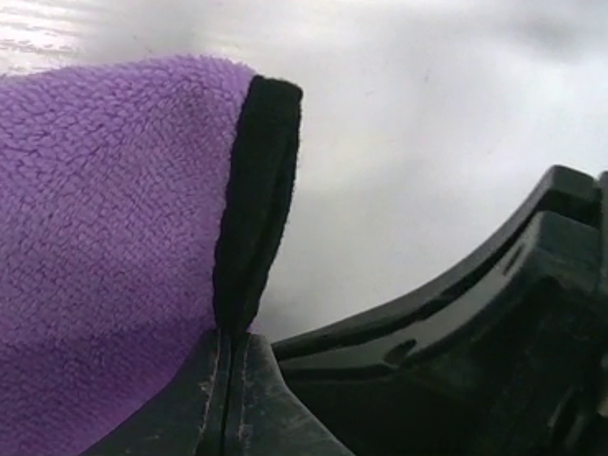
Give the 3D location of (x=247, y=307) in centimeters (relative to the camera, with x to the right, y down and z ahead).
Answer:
(-1.4, 2.0, 16.2)

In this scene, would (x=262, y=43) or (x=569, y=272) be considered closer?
(x=569, y=272)

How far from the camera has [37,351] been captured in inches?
5.38

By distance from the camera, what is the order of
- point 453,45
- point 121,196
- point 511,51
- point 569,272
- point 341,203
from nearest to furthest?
1. point 569,272
2. point 121,196
3. point 341,203
4. point 453,45
5. point 511,51

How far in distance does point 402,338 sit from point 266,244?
0.04 metres

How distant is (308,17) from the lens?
19.5 centimetres

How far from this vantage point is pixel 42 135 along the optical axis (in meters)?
0.13

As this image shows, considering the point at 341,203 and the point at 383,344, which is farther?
the point at 341,203

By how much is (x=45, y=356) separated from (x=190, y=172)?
53mm

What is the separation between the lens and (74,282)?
0.14m

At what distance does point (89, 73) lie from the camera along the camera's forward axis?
0.441ft

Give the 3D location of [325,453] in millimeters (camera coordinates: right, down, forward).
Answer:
(3, 27, 77)

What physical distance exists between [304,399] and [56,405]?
0.192ft

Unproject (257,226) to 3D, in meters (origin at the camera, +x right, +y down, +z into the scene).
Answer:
(-0.012, -0.001, 0.158)

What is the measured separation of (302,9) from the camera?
19.3 cm

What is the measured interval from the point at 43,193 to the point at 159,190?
2.6 centimetres

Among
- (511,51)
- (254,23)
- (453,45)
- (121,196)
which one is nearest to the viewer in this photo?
(121,196)

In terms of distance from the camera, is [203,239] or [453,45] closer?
[203,239]

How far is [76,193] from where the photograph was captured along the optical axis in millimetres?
133

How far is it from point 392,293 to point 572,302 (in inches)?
5.23

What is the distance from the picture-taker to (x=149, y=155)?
0.14 meters

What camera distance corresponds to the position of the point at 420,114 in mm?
233
